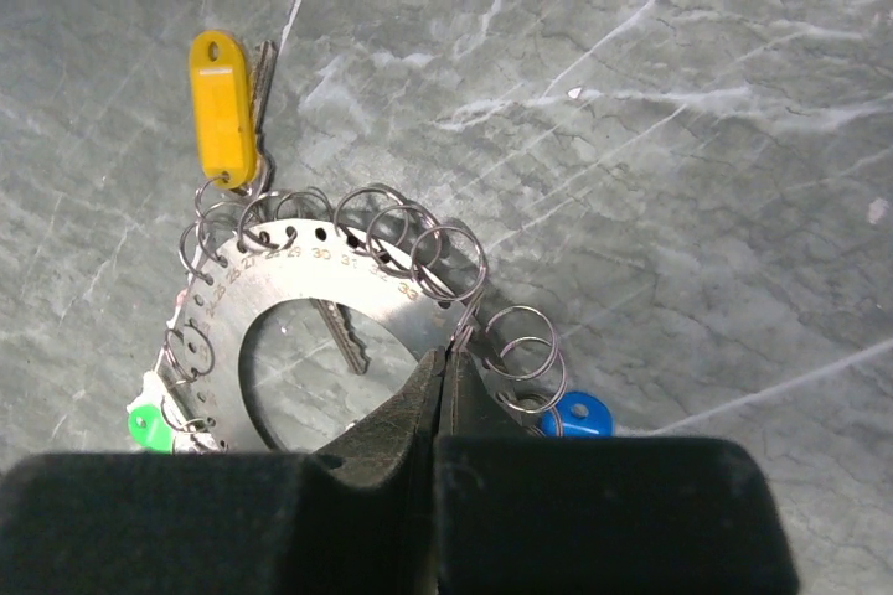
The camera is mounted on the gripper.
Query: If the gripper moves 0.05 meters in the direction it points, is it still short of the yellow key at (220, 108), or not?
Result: yes
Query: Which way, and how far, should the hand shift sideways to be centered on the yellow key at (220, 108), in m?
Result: left 0.075 meters
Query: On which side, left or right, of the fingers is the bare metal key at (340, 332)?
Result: left
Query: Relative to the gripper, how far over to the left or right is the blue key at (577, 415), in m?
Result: right 0.039 meters
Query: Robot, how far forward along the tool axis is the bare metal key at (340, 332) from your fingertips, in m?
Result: approx. 0.029 meters
